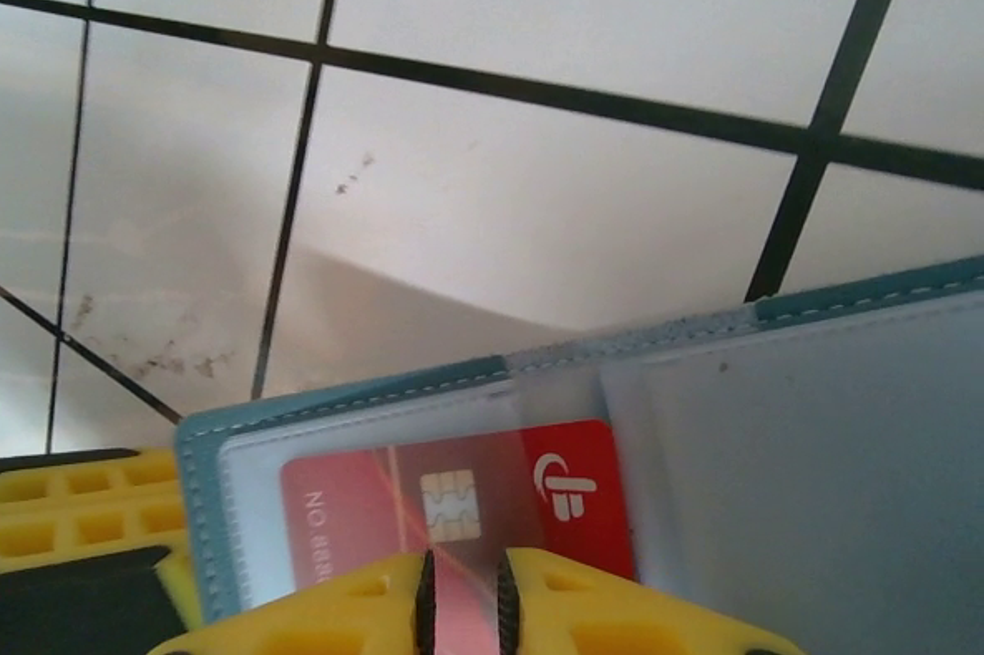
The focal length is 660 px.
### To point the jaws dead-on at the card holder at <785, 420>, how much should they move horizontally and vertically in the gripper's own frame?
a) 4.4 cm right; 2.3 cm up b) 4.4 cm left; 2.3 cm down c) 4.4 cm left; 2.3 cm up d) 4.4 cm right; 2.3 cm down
a

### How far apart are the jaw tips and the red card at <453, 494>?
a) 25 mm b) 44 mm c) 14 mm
c

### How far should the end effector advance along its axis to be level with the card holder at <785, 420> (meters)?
0.007 m

